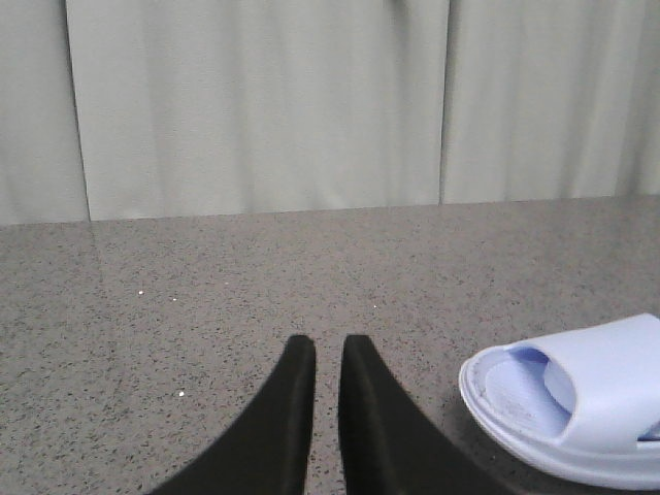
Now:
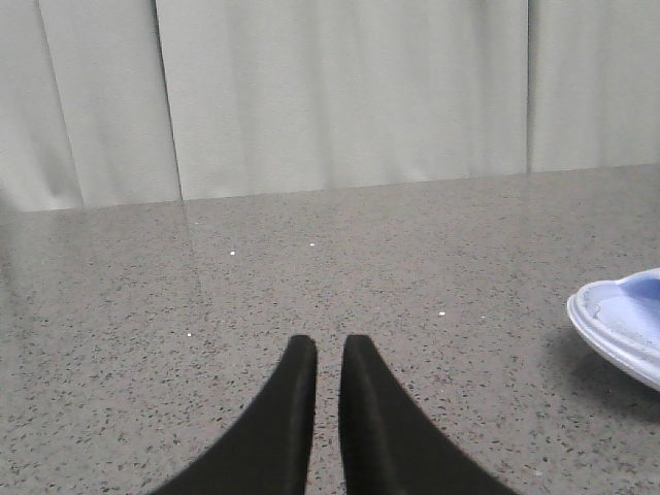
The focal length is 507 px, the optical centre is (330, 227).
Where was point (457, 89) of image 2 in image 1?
[376, 121]
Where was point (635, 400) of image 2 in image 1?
[515, 469]
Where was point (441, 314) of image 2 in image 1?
hidden
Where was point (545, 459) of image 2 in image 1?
out of view
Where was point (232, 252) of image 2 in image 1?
[140, 290]
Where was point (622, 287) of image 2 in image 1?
[509, 352]
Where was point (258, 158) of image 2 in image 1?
[174, 180]
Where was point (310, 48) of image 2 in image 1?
[231, 72]
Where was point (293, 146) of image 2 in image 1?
[211, 170]
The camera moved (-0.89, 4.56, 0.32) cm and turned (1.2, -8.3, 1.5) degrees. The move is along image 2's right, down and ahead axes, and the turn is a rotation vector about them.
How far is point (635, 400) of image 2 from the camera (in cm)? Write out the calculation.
Same point in image 1: (515, 469)
Lens distortion: small
Without the rotation = (515, 469) rotated by (-1.2, 8.3, -1.5) degrees = (613, 493)
Parallax in y = 493 - 400 = 93 px
Pixels from centre = 493 - 227 = 266 px
Depth = (focal length * move down - pixels from centre * move ahead) / parallax = (507 * 4.56 - 266 * 0.32) / 93 = (2311.92 - 85.12) / 93 = 2226.8 / 93 = 23.9 cm
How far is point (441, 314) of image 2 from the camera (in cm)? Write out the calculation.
Same point in image 1: hidden, so can't triangulate
Depth ≈ 33.2 cm
